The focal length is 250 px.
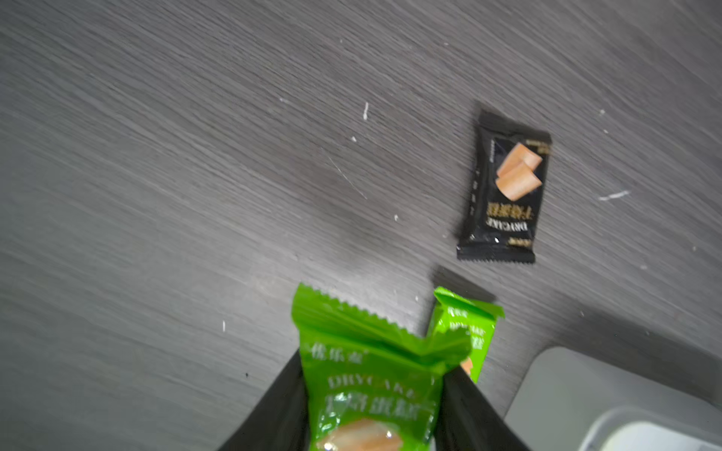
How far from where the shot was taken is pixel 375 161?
6.51 inches

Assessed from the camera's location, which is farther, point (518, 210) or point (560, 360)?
point (560, 360)

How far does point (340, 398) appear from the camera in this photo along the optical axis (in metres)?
0.07

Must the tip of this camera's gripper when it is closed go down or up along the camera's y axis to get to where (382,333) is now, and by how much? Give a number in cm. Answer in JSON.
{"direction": "up", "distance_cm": 2.2}

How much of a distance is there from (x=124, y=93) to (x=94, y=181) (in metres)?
0.05

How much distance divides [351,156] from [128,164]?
13.8 cm

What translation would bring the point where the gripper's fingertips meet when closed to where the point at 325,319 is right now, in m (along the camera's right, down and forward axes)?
(-0.010, -0.026, -0.029)

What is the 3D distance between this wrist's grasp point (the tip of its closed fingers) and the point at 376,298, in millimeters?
84

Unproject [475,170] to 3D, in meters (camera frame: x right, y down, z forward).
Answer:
(0.073, -0.030, 0.165)

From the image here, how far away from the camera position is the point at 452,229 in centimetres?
17.6

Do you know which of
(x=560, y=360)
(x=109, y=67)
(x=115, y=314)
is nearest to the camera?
(x=109, y=67)

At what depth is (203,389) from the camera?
7.08 inches

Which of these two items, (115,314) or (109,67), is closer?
(109,67)

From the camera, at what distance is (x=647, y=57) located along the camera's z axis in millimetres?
168

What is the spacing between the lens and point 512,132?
0.529 ft

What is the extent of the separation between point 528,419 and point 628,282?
12.3 cm

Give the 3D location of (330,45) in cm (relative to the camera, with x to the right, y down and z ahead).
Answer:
(-2.1, -9.9, 15.3)

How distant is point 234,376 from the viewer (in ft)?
0.59

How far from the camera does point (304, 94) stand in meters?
0.16

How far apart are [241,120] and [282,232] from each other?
0.230 ft

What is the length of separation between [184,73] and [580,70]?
0.25 m

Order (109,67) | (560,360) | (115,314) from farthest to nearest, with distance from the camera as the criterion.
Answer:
(560,360) → (115,314) → (109,67)

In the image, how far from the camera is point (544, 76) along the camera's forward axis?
165 mm

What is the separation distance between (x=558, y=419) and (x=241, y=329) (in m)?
0.22

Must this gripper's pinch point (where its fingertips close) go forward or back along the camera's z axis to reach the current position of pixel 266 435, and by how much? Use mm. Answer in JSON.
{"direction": "back", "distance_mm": 37}

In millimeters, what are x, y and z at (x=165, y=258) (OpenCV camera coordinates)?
(-130, 24, 164)
